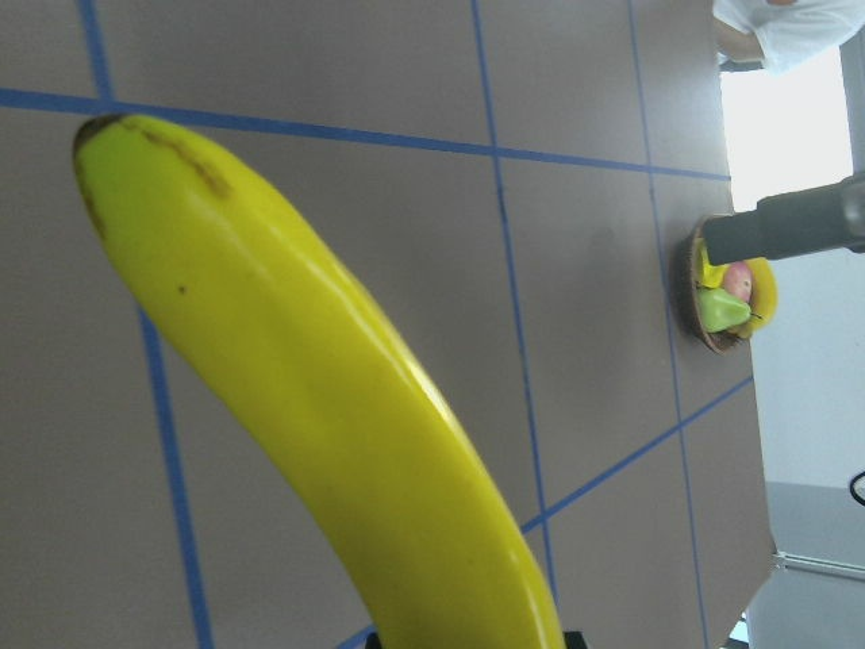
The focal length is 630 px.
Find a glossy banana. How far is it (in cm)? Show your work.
Position in the image: (238, 283)
Endpoints: (253, 436), (396, 334)
Size in pixels = √((396 - 253)² + (436 - 334)²) = 176 px
Physical size ≈ 3.3 cm
Distance = focal length · physical size / size in pixels = 630 · 3.3 / 176 = 11.8 cm
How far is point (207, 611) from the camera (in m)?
0.41
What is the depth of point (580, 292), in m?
0.79
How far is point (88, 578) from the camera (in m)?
0.36
